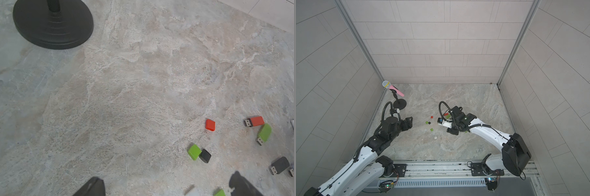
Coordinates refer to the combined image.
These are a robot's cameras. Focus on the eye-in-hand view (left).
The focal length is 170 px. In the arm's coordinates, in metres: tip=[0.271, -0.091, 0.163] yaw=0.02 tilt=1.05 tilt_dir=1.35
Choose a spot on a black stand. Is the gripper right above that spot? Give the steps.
Black stand: pixel (52, 19)
Spot straight below the gripper: (125, 187)
Gap right in the picture ≈ -0.143 m
Gap up in the picture ≈ 0.214 m
Picture right, in the arm's axes = (cos(yaw), sin(yaw)) = (cos(0.02), sin(0.02)) = (1.000, 0.020)
Picture up, in the arm's axes = (-sin(yaw), cos(yaw)) = (-0.020, 1.000)
Move = gap right · picture right + gap up · picture up = -0.143 · (1.000, 0.020) + 0.214 · (-0.020, 1.000) = (-0.147, 0.211) m
Goal = tip + move = (0.271, -0.091) + (-0.147, 0.211) = (0.124, 0.120) m
Distance to move = √((-0.147)² + 0.211²) = 0.257 m
Lined up (within 0.02 m)? 0.257 ≥ 0.02, so no
